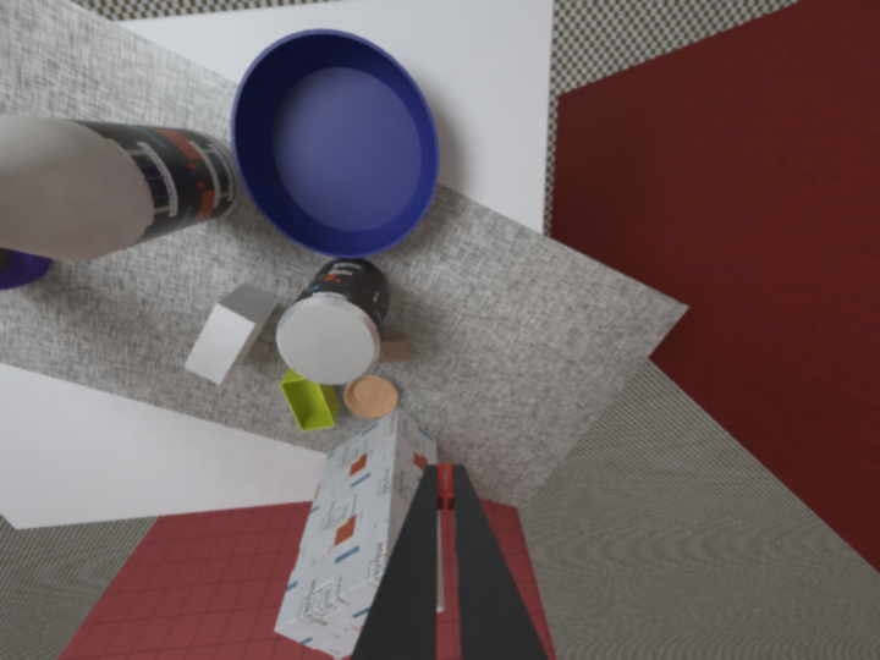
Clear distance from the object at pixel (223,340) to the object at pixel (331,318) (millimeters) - 38 millimeters
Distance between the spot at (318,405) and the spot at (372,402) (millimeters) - 62 millimeters
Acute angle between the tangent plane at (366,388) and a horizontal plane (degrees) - 1 deg
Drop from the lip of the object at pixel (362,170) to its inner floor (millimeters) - 42 millimeters
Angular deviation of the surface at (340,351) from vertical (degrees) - 90 deg
